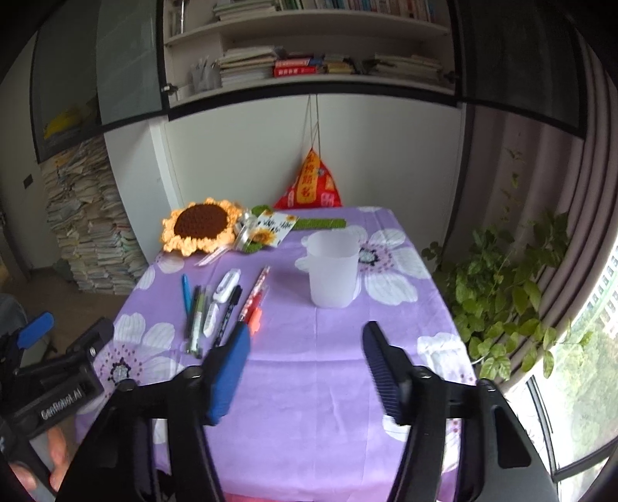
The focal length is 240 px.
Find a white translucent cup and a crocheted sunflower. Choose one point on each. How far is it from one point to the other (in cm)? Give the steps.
White translucent cup: at (331, 250), depth ~ 34.9 cm
Crocheted sunflower: at (204, 227), depth ~ 46.1 cm
Offset across the image ~ 25.5 cm
Depth offset = 46.1 - 34.9 = 11.2 cm
Straight-line distance = sqrt(offset across the image**2 + depth offset**2) = sqrt(25.5**2 + 11.2**2) = 27.9 cm
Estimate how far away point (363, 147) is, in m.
0.693
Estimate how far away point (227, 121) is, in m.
0.628
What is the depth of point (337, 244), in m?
0.345
